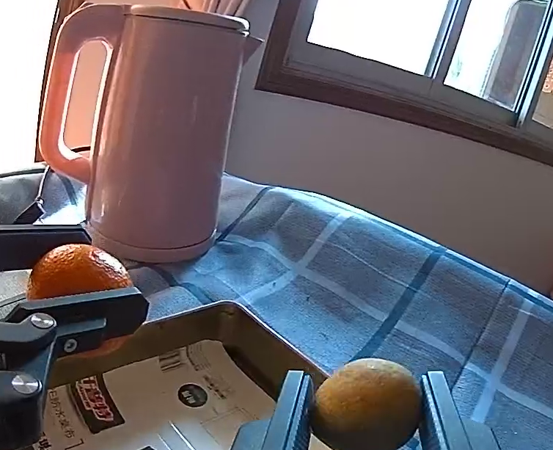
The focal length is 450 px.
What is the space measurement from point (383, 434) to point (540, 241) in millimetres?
2179

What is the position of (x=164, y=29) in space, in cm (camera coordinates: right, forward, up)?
(-9.8, 34.3, 16.1)

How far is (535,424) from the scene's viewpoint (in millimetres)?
280

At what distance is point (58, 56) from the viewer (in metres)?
0.351

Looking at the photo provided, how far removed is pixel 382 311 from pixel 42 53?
1.007 meters

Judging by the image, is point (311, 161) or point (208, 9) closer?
point (208, 9)

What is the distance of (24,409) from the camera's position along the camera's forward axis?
0.090 m

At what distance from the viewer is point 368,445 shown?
96mm

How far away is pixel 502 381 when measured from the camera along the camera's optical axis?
31.9cm

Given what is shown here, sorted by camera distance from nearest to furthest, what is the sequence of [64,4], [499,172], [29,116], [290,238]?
[290,238] → [64,4] → [29,116] → [499,172]

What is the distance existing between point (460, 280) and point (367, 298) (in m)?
0.093

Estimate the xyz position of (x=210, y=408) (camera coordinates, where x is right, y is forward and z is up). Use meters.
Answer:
(-0.044, 0.258, -0.110)

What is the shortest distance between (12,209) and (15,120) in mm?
738

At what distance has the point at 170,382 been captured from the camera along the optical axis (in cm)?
26.7

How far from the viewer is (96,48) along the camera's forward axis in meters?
0.928

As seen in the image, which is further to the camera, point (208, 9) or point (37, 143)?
point (37, 143)

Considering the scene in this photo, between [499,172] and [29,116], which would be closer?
[29,116]

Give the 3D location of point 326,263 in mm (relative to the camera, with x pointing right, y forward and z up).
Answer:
(47, 424, -36)

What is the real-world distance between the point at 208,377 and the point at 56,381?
102 millimetres

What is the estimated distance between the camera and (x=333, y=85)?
47.60 inches

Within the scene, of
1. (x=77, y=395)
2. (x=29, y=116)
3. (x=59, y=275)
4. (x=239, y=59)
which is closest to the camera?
(x=59, y=275)

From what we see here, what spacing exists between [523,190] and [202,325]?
5.886 ft

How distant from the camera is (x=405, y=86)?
4.431ft
